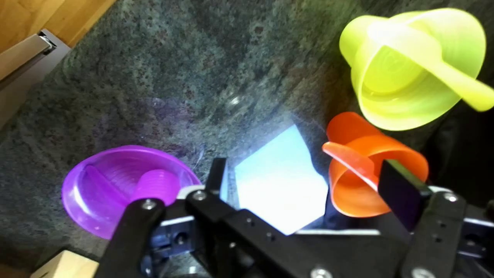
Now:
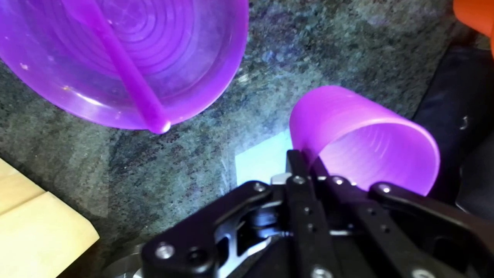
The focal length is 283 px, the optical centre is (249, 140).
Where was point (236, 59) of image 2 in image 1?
hidden
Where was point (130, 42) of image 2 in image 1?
hidden
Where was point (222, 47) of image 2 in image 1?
hidden
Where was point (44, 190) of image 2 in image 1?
hidden
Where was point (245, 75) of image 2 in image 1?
hidden
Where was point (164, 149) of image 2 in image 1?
hidden
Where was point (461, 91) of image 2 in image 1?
hidden
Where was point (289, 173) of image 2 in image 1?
on the gripper
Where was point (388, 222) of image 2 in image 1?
on the gripper
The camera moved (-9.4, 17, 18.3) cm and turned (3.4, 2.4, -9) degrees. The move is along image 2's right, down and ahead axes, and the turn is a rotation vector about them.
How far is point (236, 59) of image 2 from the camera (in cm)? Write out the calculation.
In image 1: hidden, so can't triangulate
Depth by eye ~ 22.4 cm
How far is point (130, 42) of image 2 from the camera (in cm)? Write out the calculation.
In image 1: hidden, so can't triangulate
Depth by eye ~ 22.6 cm
